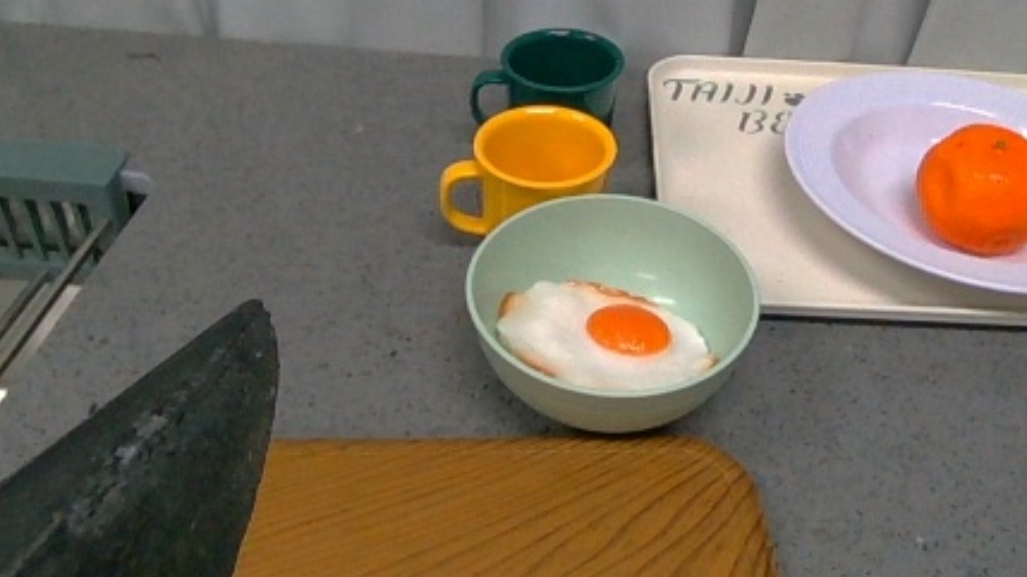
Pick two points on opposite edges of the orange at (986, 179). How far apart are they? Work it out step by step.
Real size ≈ 7.5 cm
Edge pixels: (986, 125), (986, 254)
Size in the image = 254 - 125 = 129 px
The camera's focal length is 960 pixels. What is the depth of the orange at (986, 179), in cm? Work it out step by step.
Distance = focal length · real size / size in the image = 960 · 7.5 / 129 = 55.8 cm
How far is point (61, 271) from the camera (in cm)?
59.9
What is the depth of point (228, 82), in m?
0.684
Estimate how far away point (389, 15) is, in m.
0.712
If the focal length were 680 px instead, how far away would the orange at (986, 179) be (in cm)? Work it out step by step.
Distance = focal length · real size / size in the image = 680 · 7.5 / 129 = 39.5 cm
